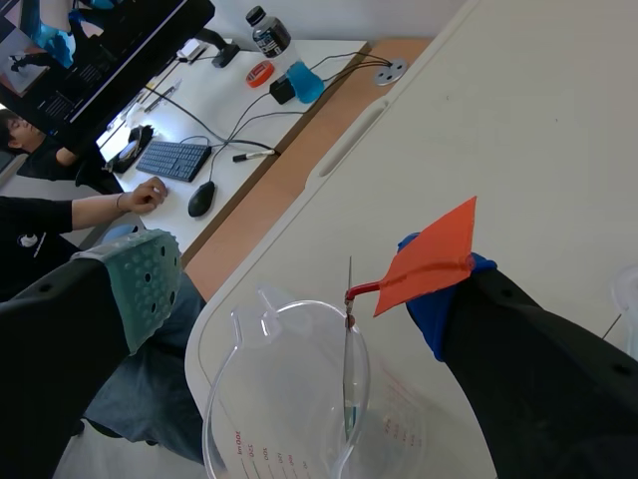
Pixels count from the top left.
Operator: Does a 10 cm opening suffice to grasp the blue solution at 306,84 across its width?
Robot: yes
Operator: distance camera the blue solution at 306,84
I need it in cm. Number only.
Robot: 88.4
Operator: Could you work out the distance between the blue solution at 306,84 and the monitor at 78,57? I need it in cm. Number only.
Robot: 65.5
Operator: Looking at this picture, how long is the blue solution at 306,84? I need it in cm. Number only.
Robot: 8.9
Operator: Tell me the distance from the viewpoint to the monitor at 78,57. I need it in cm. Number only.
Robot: 103.5
